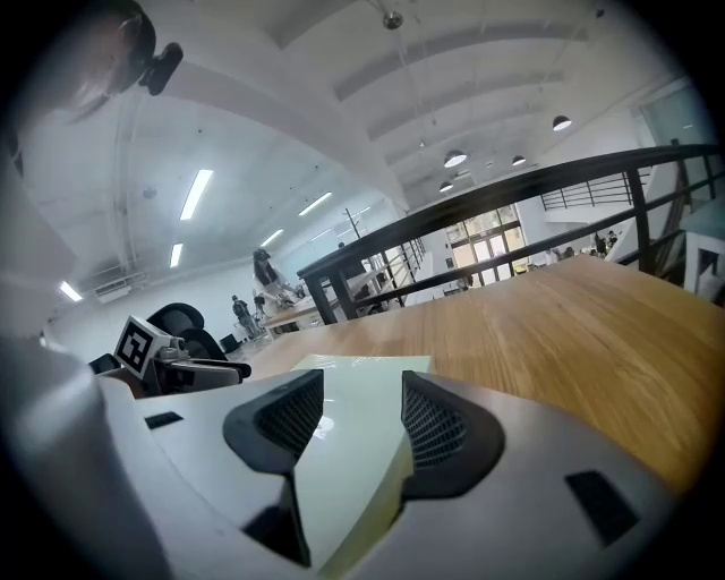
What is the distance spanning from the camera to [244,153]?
2397 millimetres

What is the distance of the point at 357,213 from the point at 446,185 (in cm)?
337.0

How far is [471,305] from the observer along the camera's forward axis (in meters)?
0.359

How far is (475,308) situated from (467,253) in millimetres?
8223

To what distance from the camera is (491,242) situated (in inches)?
251.68

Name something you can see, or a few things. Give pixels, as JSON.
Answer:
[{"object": "board", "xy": [357, 378]}]

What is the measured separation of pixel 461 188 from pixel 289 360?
308.40 inches

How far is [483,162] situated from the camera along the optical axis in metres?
4.412

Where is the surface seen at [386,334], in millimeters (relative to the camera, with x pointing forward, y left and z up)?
(413, -66, -119)

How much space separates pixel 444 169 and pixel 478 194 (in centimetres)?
733.4

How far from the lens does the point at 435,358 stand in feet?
0.845

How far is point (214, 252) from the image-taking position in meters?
4.592

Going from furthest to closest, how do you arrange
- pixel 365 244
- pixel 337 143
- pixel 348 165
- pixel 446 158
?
1. pixel 446 158
2. pixel 348 165
3. pixel 337 143
4. pixel 365 244

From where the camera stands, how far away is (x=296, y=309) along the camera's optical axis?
4.999 ft

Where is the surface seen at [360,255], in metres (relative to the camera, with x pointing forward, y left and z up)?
(0.646, -0.002, 0.121)

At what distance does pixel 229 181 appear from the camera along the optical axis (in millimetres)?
2848

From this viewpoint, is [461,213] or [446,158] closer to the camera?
[461,213]

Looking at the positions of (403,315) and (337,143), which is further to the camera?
(337,143)
